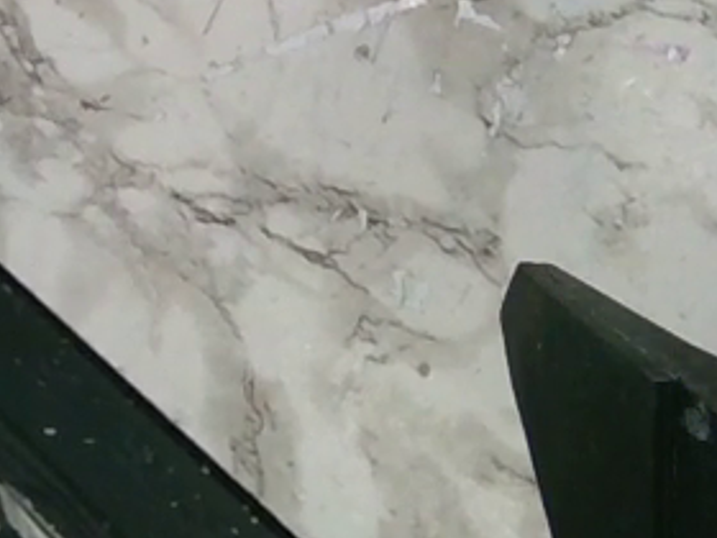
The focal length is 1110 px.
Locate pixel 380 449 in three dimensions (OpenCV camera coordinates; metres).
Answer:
(0.005, 0.057, 0.367)

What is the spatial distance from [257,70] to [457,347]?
0.12 meters

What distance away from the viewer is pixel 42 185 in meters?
0.44

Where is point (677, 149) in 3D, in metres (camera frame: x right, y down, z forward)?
(0.093, -0.036, 0.339)

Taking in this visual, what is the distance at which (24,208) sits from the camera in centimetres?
43.9

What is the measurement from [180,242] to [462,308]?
0.360ft

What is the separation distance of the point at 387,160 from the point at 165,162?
90 millimetres

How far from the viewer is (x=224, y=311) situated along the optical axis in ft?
1.30

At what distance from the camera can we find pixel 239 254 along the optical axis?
0.40 m

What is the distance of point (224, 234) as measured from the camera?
0.40 meters

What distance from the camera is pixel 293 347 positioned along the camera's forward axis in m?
0.38

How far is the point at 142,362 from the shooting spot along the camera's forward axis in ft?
1.33

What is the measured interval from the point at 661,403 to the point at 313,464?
281 millimetres

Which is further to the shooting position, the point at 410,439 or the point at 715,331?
the point at 410,439

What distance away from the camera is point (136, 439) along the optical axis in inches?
15.97

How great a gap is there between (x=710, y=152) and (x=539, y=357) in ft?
0.70

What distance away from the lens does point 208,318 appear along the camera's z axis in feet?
1.30

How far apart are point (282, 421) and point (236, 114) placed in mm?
111

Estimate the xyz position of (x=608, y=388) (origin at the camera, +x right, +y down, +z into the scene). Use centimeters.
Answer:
(2.4, 1.2, 11.6)
